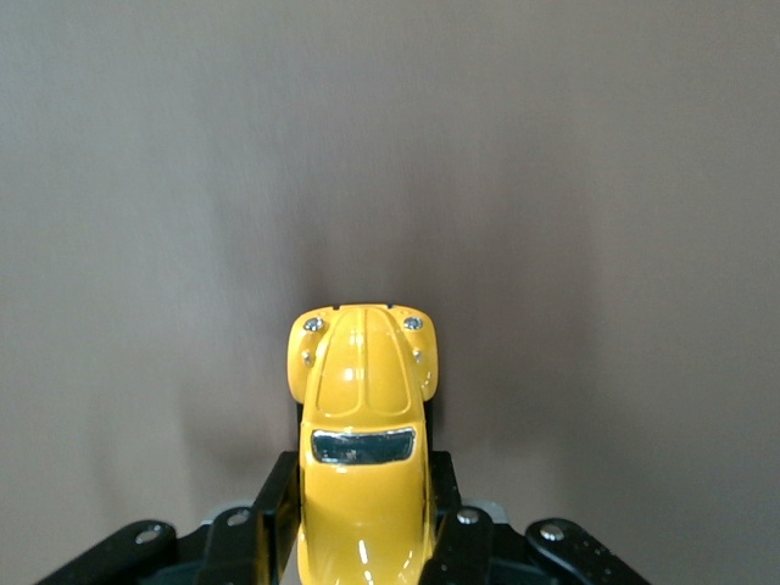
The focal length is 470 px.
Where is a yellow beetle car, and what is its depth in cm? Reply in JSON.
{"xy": [361, 360], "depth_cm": 13.9}
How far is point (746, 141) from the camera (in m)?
0.176
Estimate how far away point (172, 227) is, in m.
0.156
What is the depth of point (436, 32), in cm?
16.1
